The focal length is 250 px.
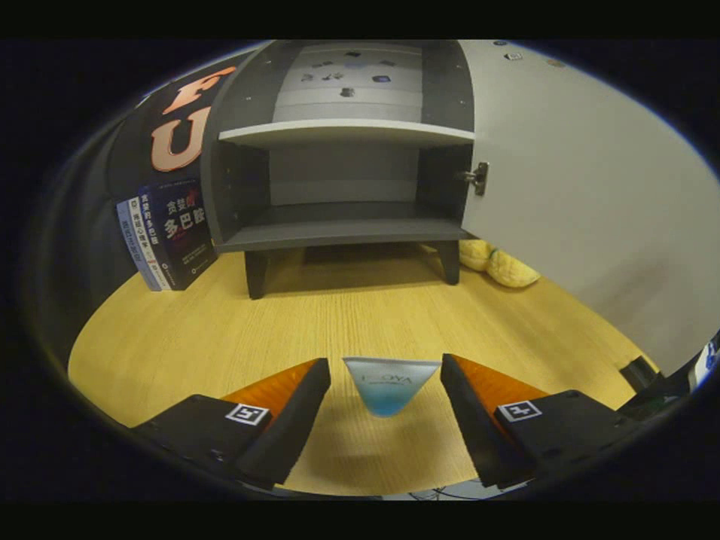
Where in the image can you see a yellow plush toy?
[501,262]

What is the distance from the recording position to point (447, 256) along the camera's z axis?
1.430ft

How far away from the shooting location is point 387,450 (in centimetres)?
16.8

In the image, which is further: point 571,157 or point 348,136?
point 348,136

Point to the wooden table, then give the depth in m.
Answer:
(199,339), 0.299 m

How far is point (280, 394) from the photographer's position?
102 mm

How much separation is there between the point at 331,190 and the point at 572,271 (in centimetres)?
60.7

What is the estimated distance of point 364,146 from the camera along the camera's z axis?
0.582m

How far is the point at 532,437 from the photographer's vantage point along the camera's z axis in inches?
1.77

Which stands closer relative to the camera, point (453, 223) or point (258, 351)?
point (258, 351)

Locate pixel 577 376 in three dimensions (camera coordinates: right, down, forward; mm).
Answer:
(293, 166, 206)

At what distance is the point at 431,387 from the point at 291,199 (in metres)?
0.615

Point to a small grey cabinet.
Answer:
(341, 233)

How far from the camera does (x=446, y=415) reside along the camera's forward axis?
20.0cm

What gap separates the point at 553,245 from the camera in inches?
8.46

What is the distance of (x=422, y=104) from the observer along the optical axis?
46.4 cm

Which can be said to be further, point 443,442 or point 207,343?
point 207,343

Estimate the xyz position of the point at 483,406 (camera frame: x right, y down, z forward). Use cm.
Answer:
(5.1, 6.7, 8.0)

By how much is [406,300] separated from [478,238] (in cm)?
17.7

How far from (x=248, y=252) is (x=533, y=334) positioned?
1.582 feet
